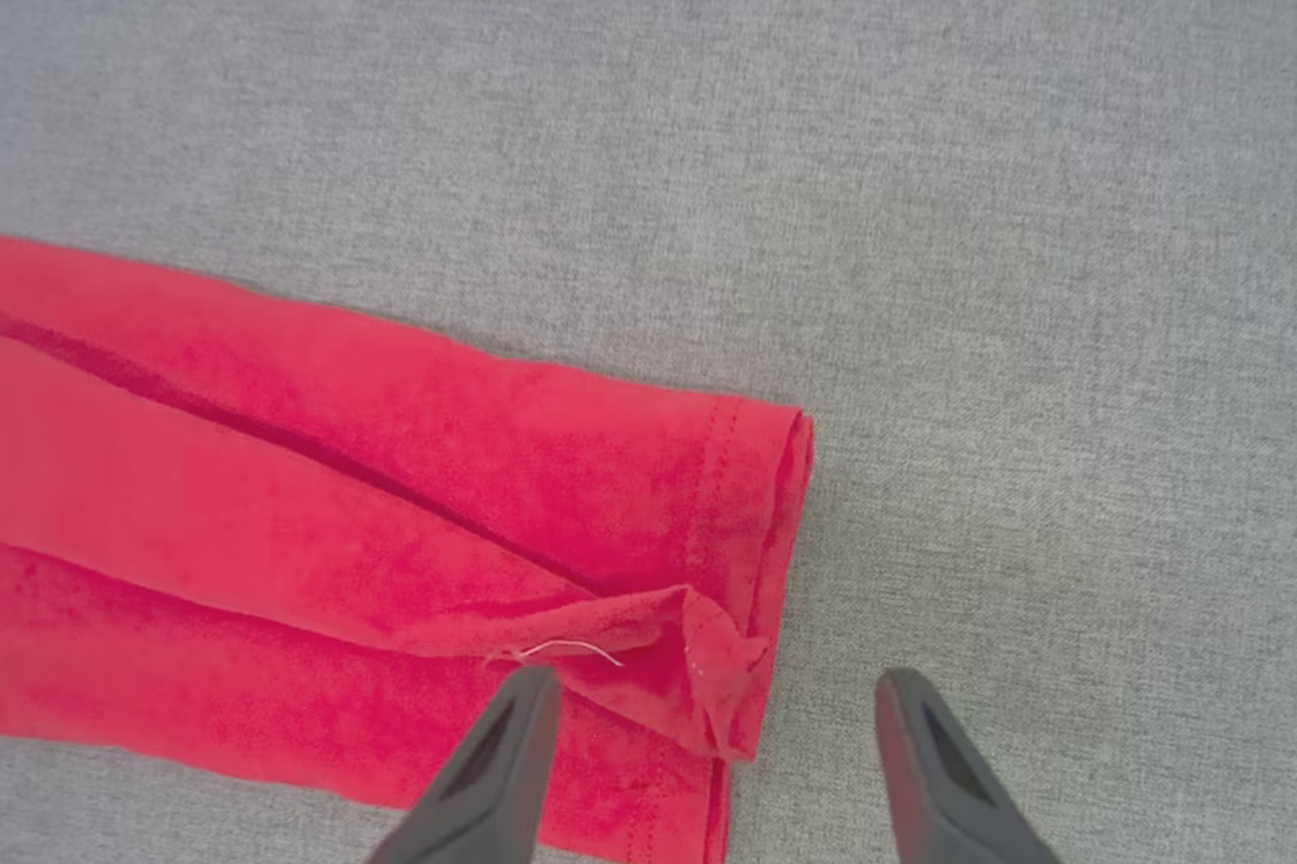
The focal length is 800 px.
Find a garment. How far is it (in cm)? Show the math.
Location: (114, 503)
Endpoints: (159, 753), (244, 292)
Size in the image = √((244 − 159)² + (753 − 292)²) = 469 px
Real size ≈ 11.3 cm
Depth = focal length × real size ÷ size in the image = 800 × 11.3 ÷ 469 = 19.3 cm
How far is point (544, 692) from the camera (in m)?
0.10
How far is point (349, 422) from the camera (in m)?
0.18
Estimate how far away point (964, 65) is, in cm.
19.9
